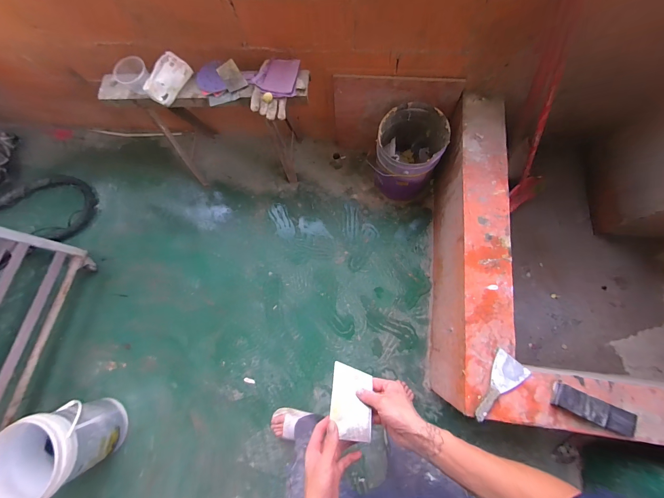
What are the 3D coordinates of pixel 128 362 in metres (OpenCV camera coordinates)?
(-0.970, 0.542, 1.346)

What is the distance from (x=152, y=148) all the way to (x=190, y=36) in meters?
0.817

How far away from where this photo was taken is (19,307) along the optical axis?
1.450 meters

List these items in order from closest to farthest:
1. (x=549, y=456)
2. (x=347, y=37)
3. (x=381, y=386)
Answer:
1. (x=381, y=386)
2. (x=347, y=37)
3. (x=549, y=456)

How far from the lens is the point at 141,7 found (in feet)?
3.152

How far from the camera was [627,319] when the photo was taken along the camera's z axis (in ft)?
3.884

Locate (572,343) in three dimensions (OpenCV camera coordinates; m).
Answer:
(1.006, 0.396, 1.179)

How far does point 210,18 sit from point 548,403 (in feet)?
5.478

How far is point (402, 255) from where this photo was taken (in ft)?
4.637

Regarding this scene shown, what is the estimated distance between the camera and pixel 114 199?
155.5 centimetres

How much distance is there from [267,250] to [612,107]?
5.202ft

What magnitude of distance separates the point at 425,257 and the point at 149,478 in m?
1.586

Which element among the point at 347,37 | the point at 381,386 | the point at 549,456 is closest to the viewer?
the point at 381,386

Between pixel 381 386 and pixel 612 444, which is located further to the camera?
pixel 612 444

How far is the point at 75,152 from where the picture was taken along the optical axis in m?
1.565

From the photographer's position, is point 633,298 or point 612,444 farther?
point 633,298

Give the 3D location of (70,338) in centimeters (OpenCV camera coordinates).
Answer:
(-129.0, 44.3, 139.2)

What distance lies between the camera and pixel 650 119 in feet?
3.333

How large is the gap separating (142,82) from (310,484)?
129.1cm

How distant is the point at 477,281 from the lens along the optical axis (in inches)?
38.44

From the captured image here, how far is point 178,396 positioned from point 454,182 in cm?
155.1

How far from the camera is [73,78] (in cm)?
131.0

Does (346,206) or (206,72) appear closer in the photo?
(206,72)
